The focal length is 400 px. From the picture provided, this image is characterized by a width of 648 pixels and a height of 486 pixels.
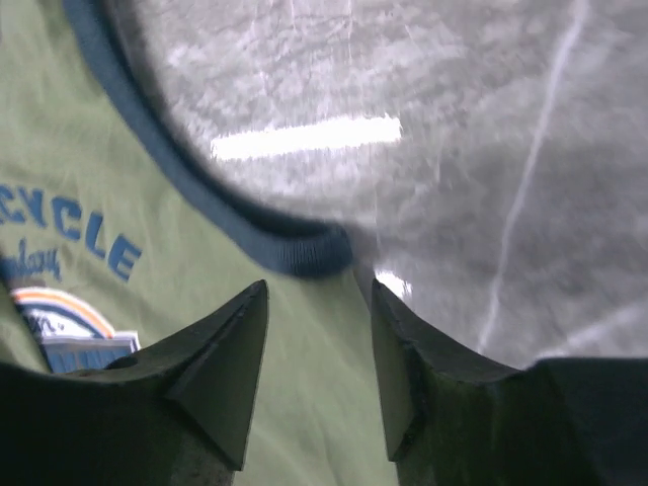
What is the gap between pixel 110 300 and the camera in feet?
0.795

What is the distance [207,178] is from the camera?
194 mm

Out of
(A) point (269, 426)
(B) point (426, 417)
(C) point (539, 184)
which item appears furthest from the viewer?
(A) point (269, 426)

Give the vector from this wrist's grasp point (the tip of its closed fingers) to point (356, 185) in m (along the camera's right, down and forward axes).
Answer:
(0.016, -0.042, 0.020)

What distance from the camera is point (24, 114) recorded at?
22.2 centimetres

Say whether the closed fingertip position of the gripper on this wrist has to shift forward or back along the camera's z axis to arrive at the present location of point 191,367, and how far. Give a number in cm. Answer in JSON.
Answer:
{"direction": "back", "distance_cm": 7.6}

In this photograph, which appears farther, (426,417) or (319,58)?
(319,58)

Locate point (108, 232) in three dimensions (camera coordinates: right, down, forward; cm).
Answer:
(-12.8, -0.5, 22.6)

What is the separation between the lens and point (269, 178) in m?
0.182

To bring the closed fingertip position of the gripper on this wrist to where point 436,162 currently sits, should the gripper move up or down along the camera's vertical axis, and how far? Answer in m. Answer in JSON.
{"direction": "up", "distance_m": 0.049}

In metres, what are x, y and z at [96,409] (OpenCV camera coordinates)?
(-0.029, 0.020, 0.048)

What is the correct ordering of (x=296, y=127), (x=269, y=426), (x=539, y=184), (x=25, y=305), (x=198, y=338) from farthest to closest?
1. (x=25, y=305)
2. (x=269, y=426)
3. (x=296, y=127)
4. (x=539, y=184)
5. (x=198, y=338)

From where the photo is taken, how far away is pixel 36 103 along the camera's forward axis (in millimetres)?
217

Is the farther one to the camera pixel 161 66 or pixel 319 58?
pixel 161 66

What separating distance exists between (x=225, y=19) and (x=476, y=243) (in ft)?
0.462

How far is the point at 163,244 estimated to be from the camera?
215 millimetres

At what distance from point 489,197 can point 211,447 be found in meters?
0.126

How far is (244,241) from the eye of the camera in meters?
0.190

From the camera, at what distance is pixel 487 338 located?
16.9 cm

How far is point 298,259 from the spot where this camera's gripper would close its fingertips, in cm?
3.4

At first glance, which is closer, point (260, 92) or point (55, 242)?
point (260, 92)

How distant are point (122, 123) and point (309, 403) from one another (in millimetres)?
175

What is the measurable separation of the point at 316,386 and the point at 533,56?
0.174m

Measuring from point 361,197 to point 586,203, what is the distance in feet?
0.276

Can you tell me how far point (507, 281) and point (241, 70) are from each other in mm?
143

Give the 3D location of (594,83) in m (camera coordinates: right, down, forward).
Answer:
(0.088, -0.053, 0.132)

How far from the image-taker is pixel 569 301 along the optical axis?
0.154m
